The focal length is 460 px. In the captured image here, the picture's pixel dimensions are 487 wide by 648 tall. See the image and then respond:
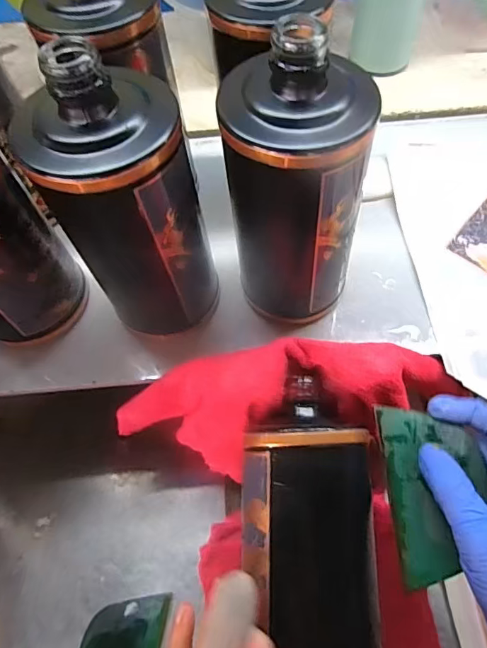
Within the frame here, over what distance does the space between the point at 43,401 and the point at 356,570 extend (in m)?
0.313

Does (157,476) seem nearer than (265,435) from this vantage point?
No

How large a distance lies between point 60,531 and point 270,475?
231 millimetres

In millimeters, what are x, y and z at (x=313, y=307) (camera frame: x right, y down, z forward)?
(50, -12, 323)

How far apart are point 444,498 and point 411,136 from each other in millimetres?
307

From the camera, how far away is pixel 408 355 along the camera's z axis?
1.015 ft

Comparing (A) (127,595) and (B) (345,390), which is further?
(A) (127,595)

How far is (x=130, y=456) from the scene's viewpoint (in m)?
0.423

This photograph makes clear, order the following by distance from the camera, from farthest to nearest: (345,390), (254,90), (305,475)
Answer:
(345,390)
(305,475)
(254,90)

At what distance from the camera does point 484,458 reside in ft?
0.886

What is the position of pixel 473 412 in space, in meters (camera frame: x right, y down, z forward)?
(0.139, 0.053, 0.274)

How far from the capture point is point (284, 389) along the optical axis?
1.004ft

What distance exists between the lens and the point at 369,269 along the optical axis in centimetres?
35.8

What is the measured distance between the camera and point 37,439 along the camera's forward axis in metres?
0.437

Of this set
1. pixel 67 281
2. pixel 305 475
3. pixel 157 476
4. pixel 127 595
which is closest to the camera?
pixel 305 475

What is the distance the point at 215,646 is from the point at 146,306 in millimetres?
192

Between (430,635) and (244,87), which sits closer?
(244,87)

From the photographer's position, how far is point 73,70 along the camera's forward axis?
0.618ft

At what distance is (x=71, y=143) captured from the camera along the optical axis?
211mm

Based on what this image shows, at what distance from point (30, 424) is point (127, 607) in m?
0.178

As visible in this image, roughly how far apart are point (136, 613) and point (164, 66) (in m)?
0.392

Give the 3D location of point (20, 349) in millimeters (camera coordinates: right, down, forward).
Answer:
(-163, 18, 350)

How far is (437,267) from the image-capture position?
0.352m
